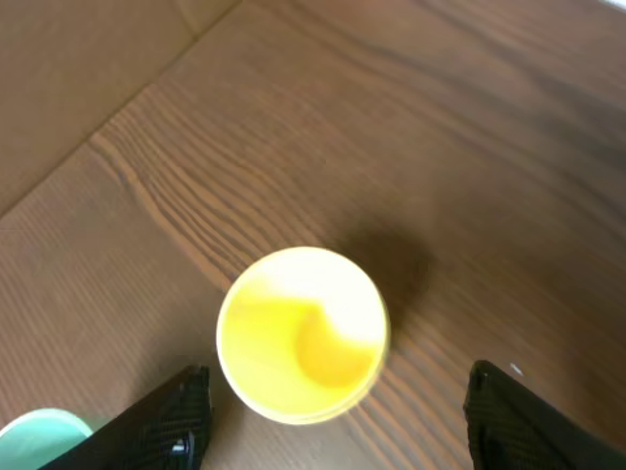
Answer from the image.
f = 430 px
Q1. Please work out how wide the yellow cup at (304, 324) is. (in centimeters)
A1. Probably around 7.6 cm.

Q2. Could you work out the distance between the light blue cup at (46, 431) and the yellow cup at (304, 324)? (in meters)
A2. ~0.144 m

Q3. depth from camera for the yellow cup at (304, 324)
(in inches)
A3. It's about 10.5 in away.

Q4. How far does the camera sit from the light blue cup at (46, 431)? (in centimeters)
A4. I'd say 20.8 cm.

